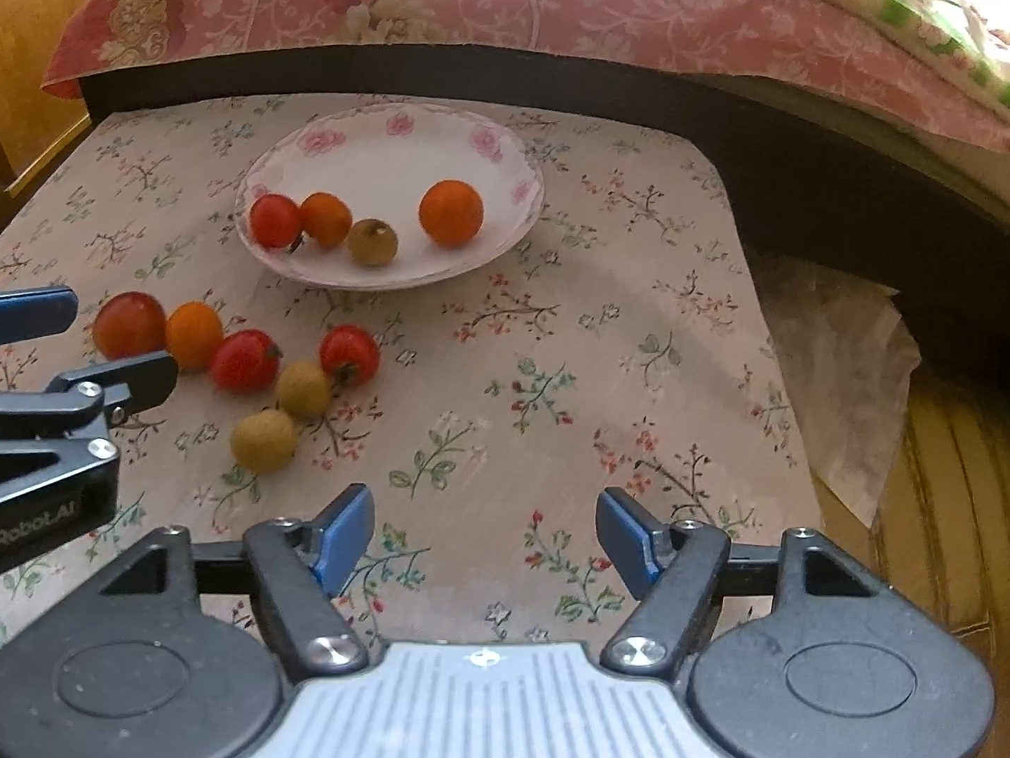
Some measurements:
the tomato near column 348, row 351 distance to camera: 9.1 inches
the small orange fruit near column 449, row 211 breadth: 1.4 inches
the tomato near column 348, row 351 grip opening: 1.1 inches
the floral cloth near column 605, row 354 distance from viewpoint: 10.3 inches
